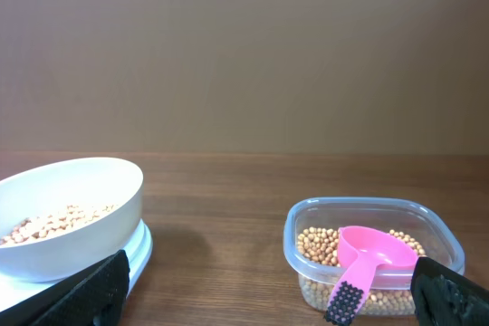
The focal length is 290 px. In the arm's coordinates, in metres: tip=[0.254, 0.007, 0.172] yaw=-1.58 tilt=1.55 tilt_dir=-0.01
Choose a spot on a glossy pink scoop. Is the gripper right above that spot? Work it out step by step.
Glossy pink scoop: pixel (375, 249)
Going straight down, the gripper lands: below the image
Offset right in the image ~ 0.108 m
Offset up in the image ~ 0.172 m
Image right, in the arm's axes = (cos(yaw), sin(yaw)) = (cos(-1.58), sin(-1.58)) = (-0.009, -1.000)
Image up, in the arm's axes = (-sin(yaw), cos(yaw)) = (1.000, -0.009)
Move = offset right * image right + offset up * image up = 0.108 * (-0.009, -1.000) + 0.172 * (1.000, -0.009) = (0.171, -0.110) m
Target = tip + move = (0.254, 0.007) + (0.171, -0.110) = (0.425, -0.103) m
Distance to move = sqrt(0.171**2 + (-0.110)**2) = 0.203 m
Lined up (within 0.02 m)? 0.203 >= 0.02, so no
